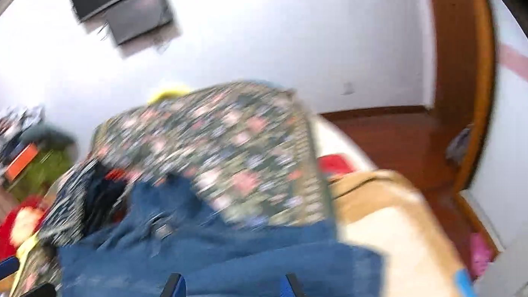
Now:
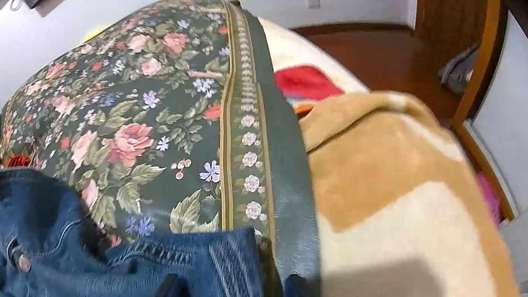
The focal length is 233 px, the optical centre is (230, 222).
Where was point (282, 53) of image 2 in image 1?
[324, 144]
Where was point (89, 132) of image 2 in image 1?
[212, 170]
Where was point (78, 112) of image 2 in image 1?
[197, 156]
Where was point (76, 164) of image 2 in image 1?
[204, 186]
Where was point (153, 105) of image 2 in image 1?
[255, 165]
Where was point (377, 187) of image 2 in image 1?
[364, 210]
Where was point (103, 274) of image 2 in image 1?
[246, 231]
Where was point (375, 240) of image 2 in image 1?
[362, 227]
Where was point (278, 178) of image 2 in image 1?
[323, 206]
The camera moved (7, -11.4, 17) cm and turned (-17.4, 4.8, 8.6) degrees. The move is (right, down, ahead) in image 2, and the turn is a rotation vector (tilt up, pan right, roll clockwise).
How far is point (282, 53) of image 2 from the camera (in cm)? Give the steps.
Match in image 1: (324, 144)
Lens distortion: too large to triangulate
Estimated depth ≈ 27.0 cm
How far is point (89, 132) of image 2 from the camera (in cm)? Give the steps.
Match in image 1: (212, 170)
Lens distortion: too large to triangulate
Estimated depth ≈ 21.8 cm
